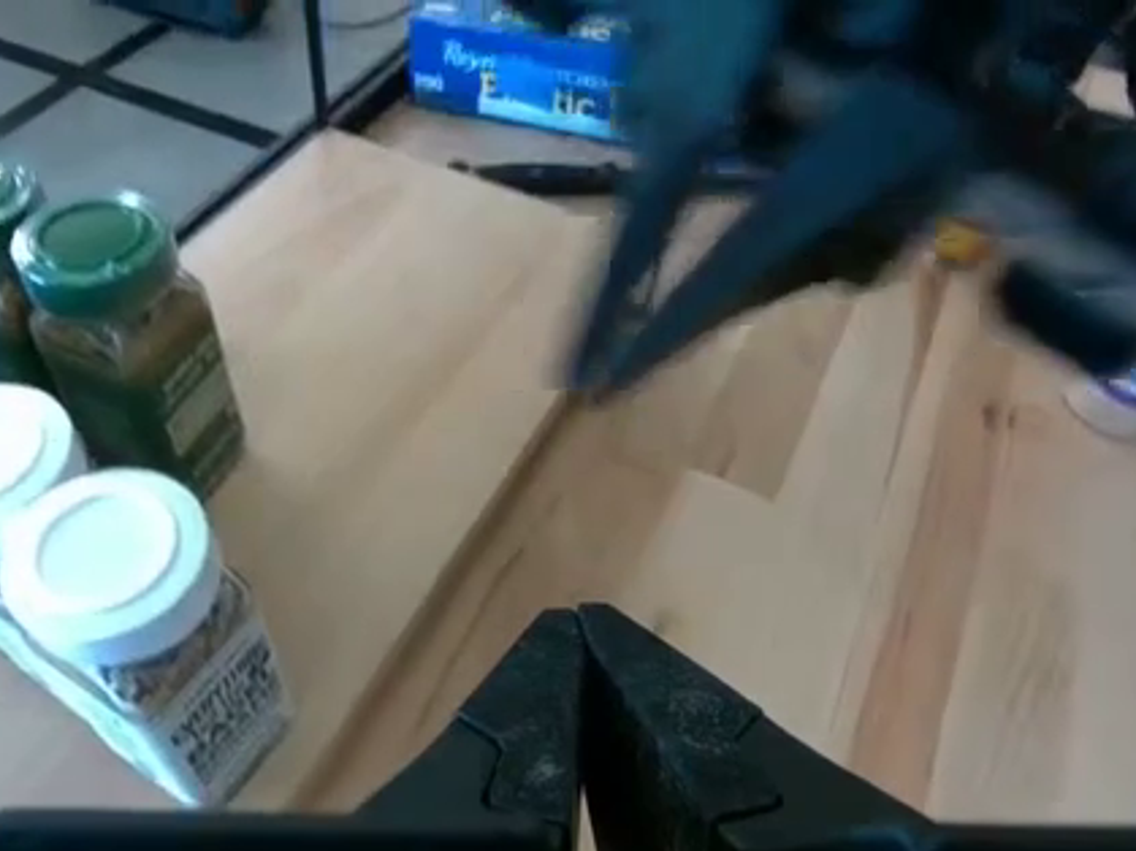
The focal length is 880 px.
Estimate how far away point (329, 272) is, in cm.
40.9
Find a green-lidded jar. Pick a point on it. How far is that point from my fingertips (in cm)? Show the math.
Where the fingertips would meet: pixel (567, 647), depth ~ 11.0 cm
Green-lidded jar: pixel (128, 340), depth ~ 26.0 cm
Ahead = object depth - fingertip depth = 26.0 - 11.0 = 15.0 cm
Right of the fingertips ~ -11.6 cm
Down from the fingertips ~ -6.5 cm
Total distance = sqrt(ahead**2 + right**2 + down**2) = sqrt(15.0**2 + (-11.6)**2 + (-6.5)**2) = 20.0 cm
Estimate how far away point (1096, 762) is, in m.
0.325
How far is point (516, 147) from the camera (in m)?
0.555
